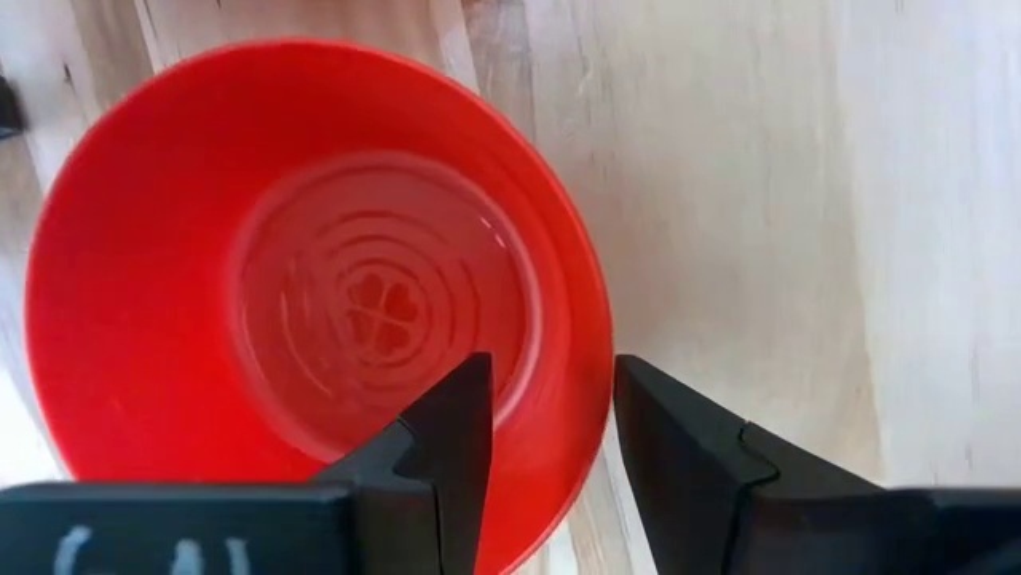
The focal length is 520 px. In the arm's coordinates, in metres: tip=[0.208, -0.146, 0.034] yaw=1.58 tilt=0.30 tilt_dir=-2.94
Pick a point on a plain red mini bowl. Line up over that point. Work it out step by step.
Plain red mini bowl: at (310, 233)
Where the gripper would land: (559, 359)
Offset right in the image ≈ -0.070 m
Offset up in the image ≈ 0.035 m
Image right, in the arm's axes = (cos(yaw), sin(yaw)) = (cos(1.58), sin(1.58)) = (-0.009, 1.000)
Image up, in the arm's axes = (-sin(yaw), cos(yaw)) = (-1.000, -0.009)
Move = offset right × image right + offset up × image up = -0.070 × (-0.009, 1.000) + 0.035 × (-1.000, -0.009) = (-0.034, -0.070) m
Target = tip + move = (0.208, -0.146) + (-0.034, -0.070) = (0.174, -0.216) m
Length of the move = √((-0.034)² + (-0.070)²) = 0.078 m
Lined up before moving (within 0.02 m)? 0.078 ≥ 0.02, so no
